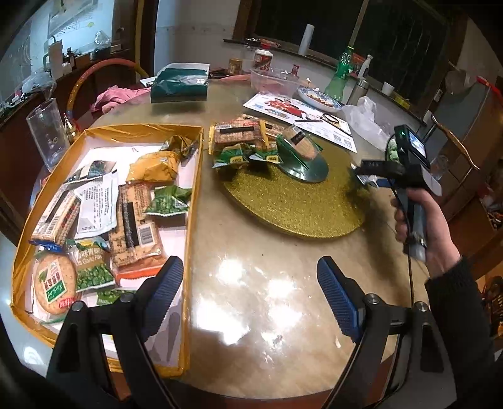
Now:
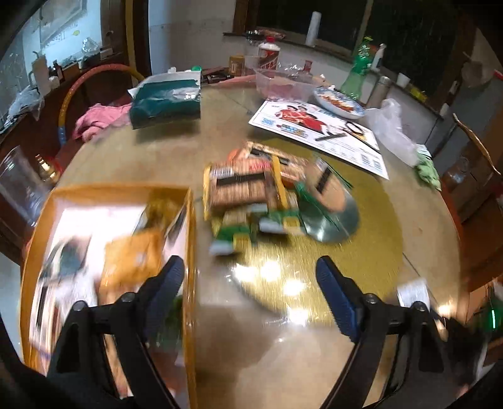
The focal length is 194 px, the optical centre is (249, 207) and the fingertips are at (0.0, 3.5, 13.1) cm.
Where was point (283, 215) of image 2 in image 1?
[266, 154]
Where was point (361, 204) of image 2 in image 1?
[329, 160]
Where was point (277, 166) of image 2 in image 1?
[263, 127]
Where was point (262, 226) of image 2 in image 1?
[250, 157]
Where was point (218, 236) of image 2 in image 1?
[219, 159]
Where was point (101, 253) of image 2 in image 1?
[126, 167]
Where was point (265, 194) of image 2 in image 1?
[254, 138]
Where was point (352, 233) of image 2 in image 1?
[322, 178]
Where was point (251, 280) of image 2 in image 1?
[241, 192]
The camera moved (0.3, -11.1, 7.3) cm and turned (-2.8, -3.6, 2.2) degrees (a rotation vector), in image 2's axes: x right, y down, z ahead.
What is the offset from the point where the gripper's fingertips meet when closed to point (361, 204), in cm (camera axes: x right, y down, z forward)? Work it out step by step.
Match in image 1: (329, 160)
Lens distortion: too large to triangulate
Depth by eye ≈ 28.0 cm
Right of the camera ≈ 18.3 cm
Down from the camera ≈ -0.5 cm
From the fingertips = (right, down, depth) - fingertips = (18.3, -0.5, 28.0) - (0.0, 3.5, 13.1) = (18.3, -4.0, 14.9) cm
Between the fingers? no
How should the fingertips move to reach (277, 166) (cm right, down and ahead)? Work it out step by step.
Match in image 1: (263, 127)
Lens distortion: too large to triangulate
Depth by eye ≈ 23.9 cm
Right of the camera ≈ 3.5 cm
Down from the camera ≈ -5.2 cm
From the fingertips = (right, down, depth) - fingertips = (3.5, -5.2, 23.9) - (0.0, 3.5, 13.1) = (3.5, -8.7, 10.8) cm
Between the fingers? no
